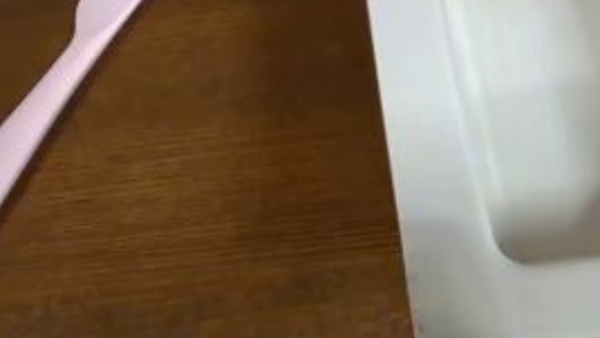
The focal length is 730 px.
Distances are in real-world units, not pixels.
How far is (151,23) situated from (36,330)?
10.7 centimetres

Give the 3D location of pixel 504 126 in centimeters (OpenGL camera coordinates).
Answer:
(5.9, 1.3, -20.8)

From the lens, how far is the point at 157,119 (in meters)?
0.233

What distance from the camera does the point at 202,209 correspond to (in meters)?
0.217

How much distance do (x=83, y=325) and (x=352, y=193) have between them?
0.273ft

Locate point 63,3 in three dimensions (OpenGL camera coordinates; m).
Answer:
(-0.086, 0.061, -0.264)

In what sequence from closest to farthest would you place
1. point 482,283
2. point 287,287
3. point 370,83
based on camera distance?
point 482,283 → point 287,287 → point 370,83

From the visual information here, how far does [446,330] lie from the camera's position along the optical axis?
14.9cm

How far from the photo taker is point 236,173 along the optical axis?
0.720 ft

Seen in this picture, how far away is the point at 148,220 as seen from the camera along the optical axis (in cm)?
21.8

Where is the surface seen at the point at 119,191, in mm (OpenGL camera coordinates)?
(-55, -6, -224)

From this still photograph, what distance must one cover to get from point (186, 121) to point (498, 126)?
0.096m

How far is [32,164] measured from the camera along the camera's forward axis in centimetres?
23.5

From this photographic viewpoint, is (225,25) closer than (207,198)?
No

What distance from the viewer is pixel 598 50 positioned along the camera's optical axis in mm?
214

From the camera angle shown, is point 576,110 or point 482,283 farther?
point 576,110

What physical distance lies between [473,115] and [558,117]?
24mm

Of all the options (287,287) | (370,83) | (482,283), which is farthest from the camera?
(370,83)

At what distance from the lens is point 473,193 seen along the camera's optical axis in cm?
15.9

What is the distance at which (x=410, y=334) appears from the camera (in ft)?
0.624

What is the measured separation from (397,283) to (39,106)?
13.0cm

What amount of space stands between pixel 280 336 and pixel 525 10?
12.4 centimetres
